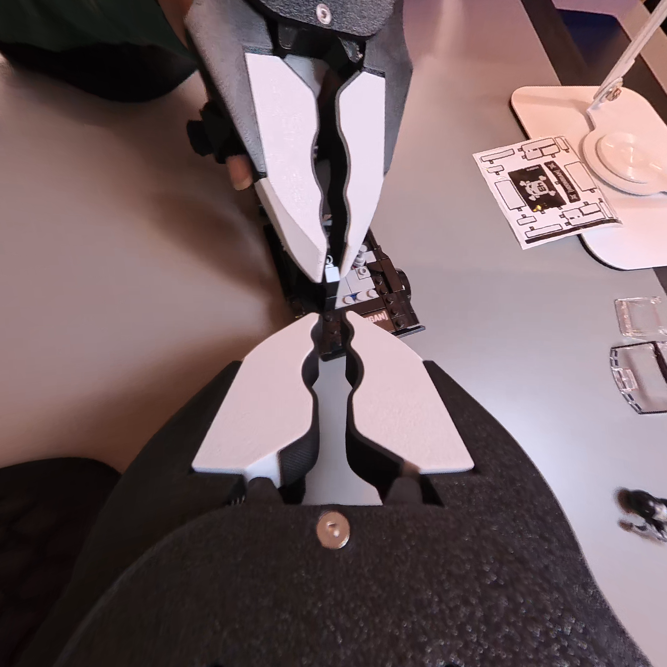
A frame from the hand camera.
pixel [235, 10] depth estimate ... 9.8 cm
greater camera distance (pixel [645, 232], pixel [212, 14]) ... Pixel [645, 232]
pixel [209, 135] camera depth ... 12.6 cm
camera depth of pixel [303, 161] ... 12.2 cm
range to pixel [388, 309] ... 17.1 cm
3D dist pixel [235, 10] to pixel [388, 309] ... 14.0 cm
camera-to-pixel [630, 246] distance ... 23.9 cm
